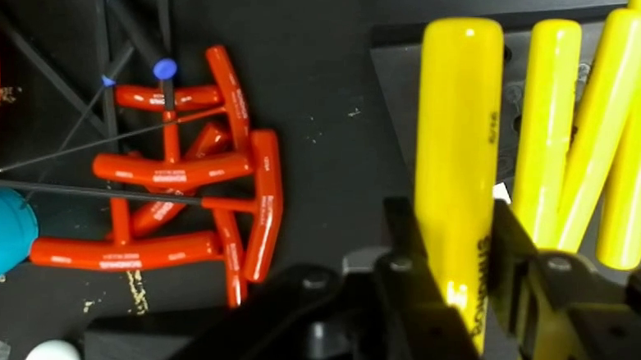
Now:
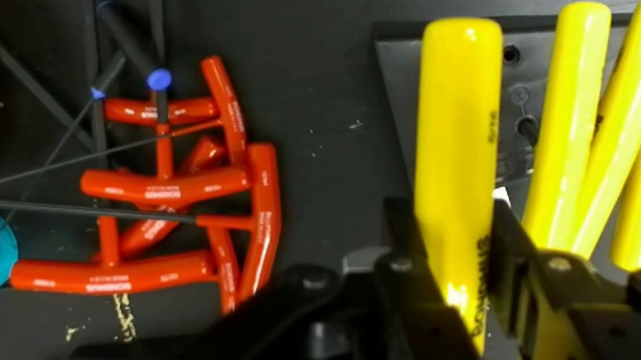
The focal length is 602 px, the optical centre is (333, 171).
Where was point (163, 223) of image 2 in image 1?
[171, 205]
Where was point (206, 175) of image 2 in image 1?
[211, 160]
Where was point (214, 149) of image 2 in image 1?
[219, 135]
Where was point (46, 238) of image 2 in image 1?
[63, 216]
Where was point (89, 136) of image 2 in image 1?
[101, 121]
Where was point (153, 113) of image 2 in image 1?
[161, 100]
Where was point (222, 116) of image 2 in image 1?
[226, 104]
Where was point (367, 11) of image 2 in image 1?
[366, 2]
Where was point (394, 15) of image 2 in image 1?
[393, 6]
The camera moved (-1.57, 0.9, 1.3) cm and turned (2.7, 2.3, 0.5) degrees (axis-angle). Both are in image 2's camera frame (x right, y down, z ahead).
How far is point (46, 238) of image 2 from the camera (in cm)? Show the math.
In image 1: (63, 216)
Lens distortion: small
Corrected for the turn = (63, 216) rotated by (-2.7, -2.3, -0.5) degrees = (33, 248)
Disparity in x = 33 - 46 = -13 px
Pixels from centre = 33 - 333 = -300 px
Depth = (focal length * move right - pixels from centre * move ahead) / disparity = (602 * (-1.57) - (-300) * 1.3) / (-13) = (-945.14 - (-390)) / (-13) = -555.14 / (-13) = 42.7 cm
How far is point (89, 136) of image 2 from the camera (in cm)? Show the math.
In image 1: (101, 121)
Lens distortion: small
Corrected for the turn = (101, 121) rotated by (-2.7, -2.3, -0.5) degrees = (73, 151)
Disparity in x = 73 - 89 = -16 px
Pixels from centre = 73 - 333 = -260 px
Depth = (focal length * move right - pixels from centre * move ahead) / disparity = (602 * (-1.57) - (-260) * 1.3) / (-16) = (-945.14 - (-338)) / (-16) = -607.14 / (-16) = 37.9 cm
